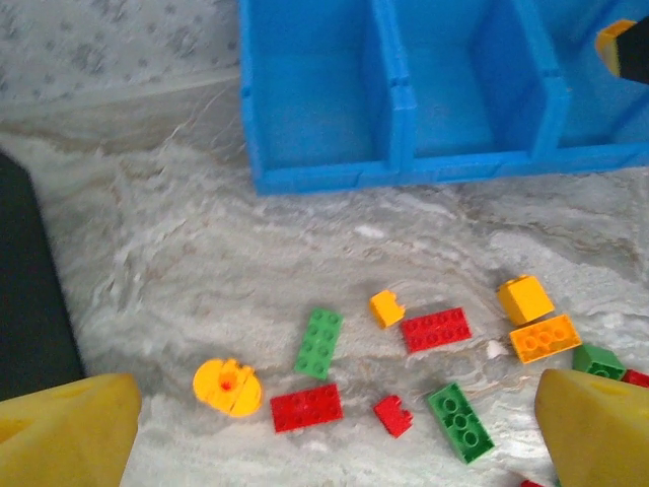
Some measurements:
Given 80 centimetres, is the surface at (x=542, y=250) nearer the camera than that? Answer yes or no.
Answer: yes
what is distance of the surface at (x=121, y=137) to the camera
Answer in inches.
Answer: approx. 19 inches
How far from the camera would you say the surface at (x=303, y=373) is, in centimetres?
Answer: approx. 39 centimetres
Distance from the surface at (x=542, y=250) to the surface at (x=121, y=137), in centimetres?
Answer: approx. 52 centimetres
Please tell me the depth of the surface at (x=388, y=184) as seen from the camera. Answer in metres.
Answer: approx. 0.44 metres
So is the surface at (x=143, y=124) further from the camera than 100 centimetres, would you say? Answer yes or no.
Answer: no
